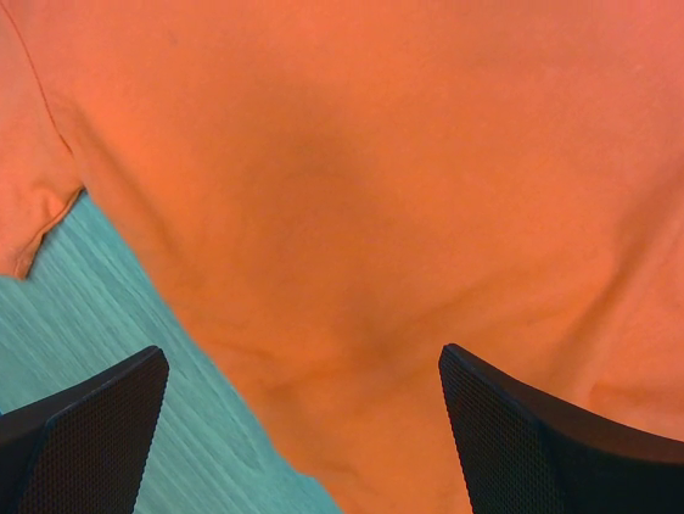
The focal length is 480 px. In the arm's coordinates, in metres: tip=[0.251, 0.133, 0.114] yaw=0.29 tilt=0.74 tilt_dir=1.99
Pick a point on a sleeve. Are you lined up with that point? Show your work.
Sleeve: at (3, 182)
Spot straight below the gripper: (331, 305)
Error right in the picture ≈ -0.179 m
Error up in the picture ≈ 0.066 m
Picture right, in the arm's axes = (cos(yaw), sin(yaw)) = (cos(0.29), sin(0.29)) = (0.958, 0.286)
Picture up, in the arm's axes = (-sin(yaw), cos(yaw)) = (-0.286, 0.958)
Move = error right × picture right + error up × picture up = -0.179 × (0.958, 0.286) + 0.066 × (-0.286, 0.958) = (-0.190, 0.012) m
Goal = tip + move = (0.251, 0.133) + (-0.190, 0.012) = (0.061, 0.145) m
Distance to move = √((-0.190)² + 0.012²) = 0.190 m
Lined up (within 0.02 m)? 0.190 ≥ 0.02, so no
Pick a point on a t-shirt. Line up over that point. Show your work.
T-shirt: at (352, 188)
Spot straight below the gripper: (331, 305)
Error right in the picture ≈ 0.011 m
Error up in the picture ≈ 0.058 m
Picture right, in the arm's axes = (cos(yaw), sin(yaw)) = (cos(0.29), sin(0.29)) = (0.958, 0.286)
Picture up, in the arm's axes = (-sin(yaw), cos(yaw)) = (-0.286, 0.958)
Move = error right × picture right + error up × picture up = 0.011 × (0.958, 0.286) + 0.058 × (-0.286, 0.958) = (-0.006, 0.059) m
Goal = tip + move = (0.251, 0.133) + (-0.006, 0.059) = (0.245, 0.192) m
Distance to move = √((-0.006)² + 0.059²) = 0.059 m
Lined up before moving (within 0.02 m)? 0.059 ≥ 0.02, so no
